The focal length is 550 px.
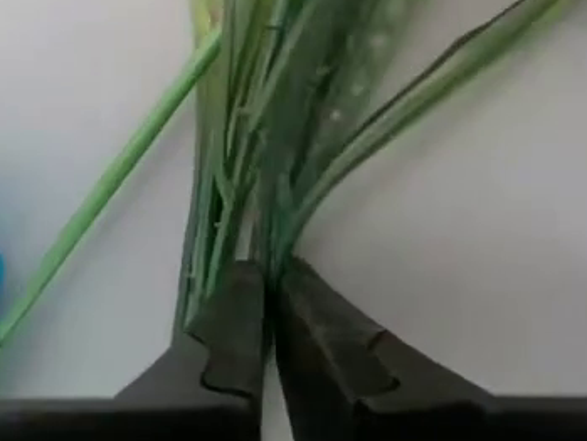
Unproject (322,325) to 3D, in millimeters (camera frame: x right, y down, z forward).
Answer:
(4, 15, 78)

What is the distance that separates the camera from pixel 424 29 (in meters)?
0.10

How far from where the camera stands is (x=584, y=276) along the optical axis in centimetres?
9.0

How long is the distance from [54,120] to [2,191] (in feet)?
0.07

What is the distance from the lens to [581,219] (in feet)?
0.30

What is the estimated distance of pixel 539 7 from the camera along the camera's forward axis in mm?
94

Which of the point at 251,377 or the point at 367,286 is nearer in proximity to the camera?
the point at 251,377

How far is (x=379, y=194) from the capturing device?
99 mm

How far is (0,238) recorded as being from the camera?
114 millimetres

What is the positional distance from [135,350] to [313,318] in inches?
1.81

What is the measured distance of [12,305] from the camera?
0.11m

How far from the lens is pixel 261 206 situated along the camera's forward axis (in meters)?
0.10

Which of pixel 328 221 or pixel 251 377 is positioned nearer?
pixel 251 377

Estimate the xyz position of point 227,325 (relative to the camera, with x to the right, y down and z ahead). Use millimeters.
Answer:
(-9, 14, 75)

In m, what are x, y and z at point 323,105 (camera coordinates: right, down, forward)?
(0.005, -0.022, 0.103)

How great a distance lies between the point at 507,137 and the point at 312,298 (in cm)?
4.2

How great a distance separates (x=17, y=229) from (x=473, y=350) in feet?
0.30

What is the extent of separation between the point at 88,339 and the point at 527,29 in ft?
0.33

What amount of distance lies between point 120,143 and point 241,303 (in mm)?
46

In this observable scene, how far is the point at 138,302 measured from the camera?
0.353 ft
